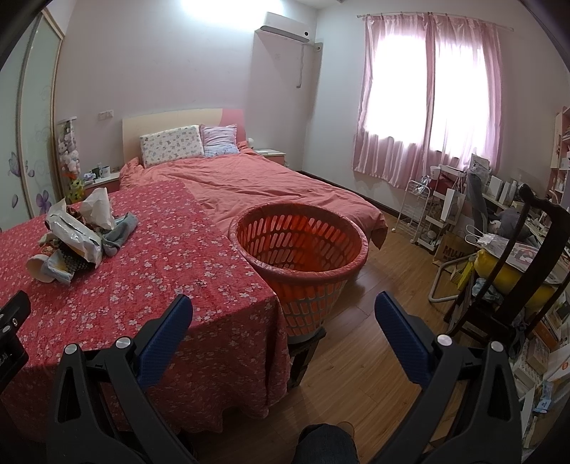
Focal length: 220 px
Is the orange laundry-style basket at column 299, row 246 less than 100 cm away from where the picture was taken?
yep
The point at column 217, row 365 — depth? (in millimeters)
250 mm
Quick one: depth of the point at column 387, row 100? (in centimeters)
196.5 cm
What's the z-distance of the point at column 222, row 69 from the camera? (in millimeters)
1961 mm
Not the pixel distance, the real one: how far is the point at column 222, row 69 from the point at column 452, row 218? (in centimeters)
281.4 cm
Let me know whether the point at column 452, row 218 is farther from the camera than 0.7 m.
yep
